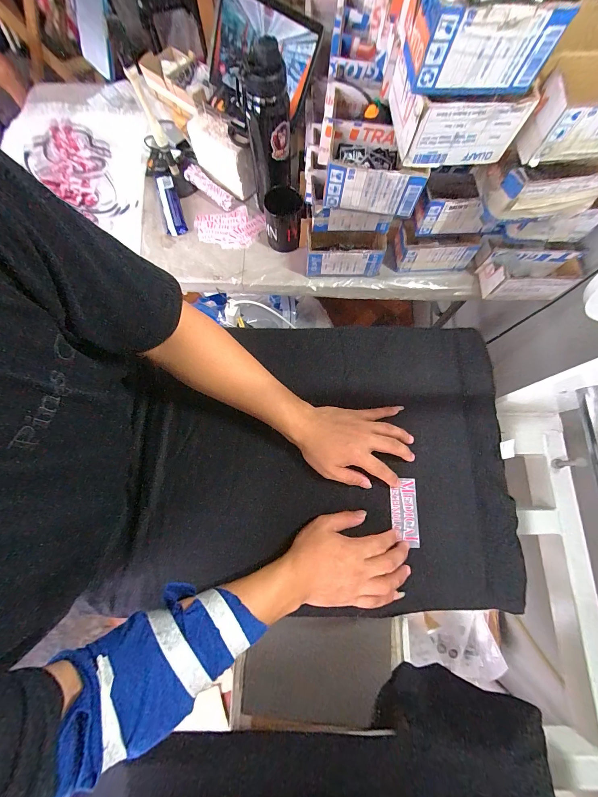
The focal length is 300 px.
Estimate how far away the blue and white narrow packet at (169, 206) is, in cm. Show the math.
Edge pixels: (162, 175), (179, 236)
Real size ≈ 14.5 cm
Apparent size = sqrt((179 - 162)^2 + (236 - 175)^2) = 63 px
Distance = focal length * real size / apparent size = 300 * 14.5 / 63 = 69.0 cm
